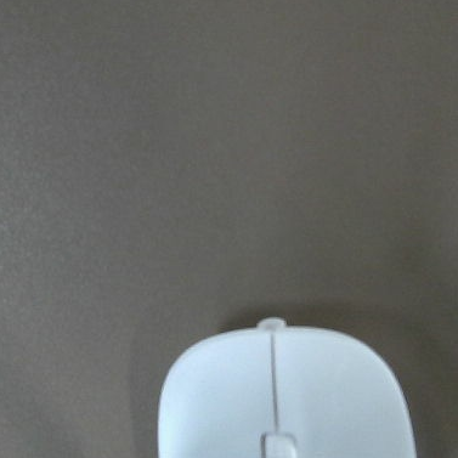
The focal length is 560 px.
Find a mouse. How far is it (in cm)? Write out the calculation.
Position in the image: (288, 451)
Edges: (158, 437), (413, 437)
Apparent span = 413 - 158 = 255 px
Physical span: about 5.8 cm
Distance from the camera = focal length * physical span / apparent span = 560 * 5.8 / 255 = 12.7 cm
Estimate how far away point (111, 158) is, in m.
0.123
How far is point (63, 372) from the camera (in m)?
0.147
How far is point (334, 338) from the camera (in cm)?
12.0
